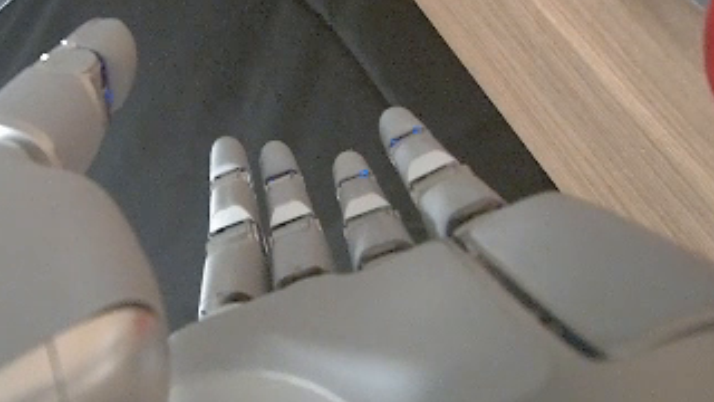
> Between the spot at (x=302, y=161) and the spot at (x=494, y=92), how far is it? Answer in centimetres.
19.0 cm
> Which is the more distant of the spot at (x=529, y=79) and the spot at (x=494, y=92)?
The spot at (x=494, y=92)
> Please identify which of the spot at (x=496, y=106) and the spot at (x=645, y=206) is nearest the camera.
The spot at (x=645, y=206)
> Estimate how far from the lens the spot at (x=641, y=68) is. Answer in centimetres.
29.7 cm
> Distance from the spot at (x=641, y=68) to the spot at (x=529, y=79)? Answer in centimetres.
12.5 cm
